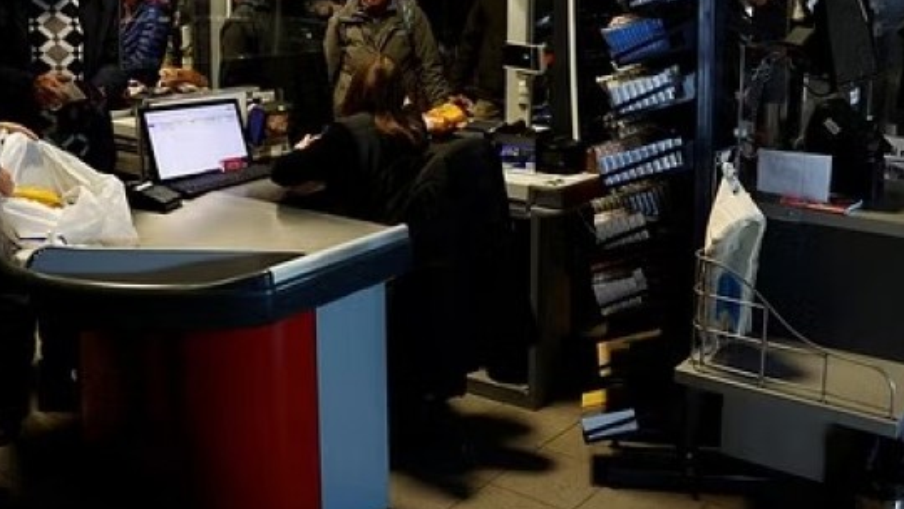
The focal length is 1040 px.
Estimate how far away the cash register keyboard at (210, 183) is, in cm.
320.5
